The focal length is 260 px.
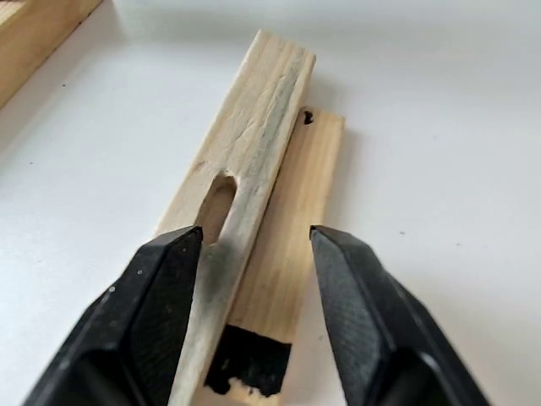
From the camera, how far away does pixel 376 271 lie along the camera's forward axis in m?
0.065

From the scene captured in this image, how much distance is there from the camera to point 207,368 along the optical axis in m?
0.092

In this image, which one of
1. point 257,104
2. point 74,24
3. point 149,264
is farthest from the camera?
point 74,24

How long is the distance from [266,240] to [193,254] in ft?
0.139

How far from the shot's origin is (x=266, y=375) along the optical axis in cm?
9.7

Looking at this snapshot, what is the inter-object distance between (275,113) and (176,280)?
104mm

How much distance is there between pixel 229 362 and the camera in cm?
9.8

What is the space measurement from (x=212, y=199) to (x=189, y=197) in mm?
10

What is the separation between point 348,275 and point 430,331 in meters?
0.020

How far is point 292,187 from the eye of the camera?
0.446 feet

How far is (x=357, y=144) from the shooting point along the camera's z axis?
6.55 inches

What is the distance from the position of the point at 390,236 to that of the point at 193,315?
0.357 ft

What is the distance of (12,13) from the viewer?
14.4 centimetres

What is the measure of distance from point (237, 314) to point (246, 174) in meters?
0.063

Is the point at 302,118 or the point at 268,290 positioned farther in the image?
the point at 302,118

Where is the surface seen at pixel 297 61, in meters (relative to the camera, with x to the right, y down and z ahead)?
(0.020, -0.097, 0.160)

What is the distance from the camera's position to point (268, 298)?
4.29 inches

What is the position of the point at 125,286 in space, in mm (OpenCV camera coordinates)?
(-33, 16, 61)

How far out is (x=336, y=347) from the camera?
7.4cm

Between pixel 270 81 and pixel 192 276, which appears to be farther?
pixel 270 81

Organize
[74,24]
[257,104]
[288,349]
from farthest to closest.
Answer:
1. [74,24]
2. [257,104]
3. [288,349]

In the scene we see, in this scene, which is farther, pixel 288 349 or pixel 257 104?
pixel 257 104

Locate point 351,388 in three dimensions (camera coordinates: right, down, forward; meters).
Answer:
(0.022, 0.043, 0.065)
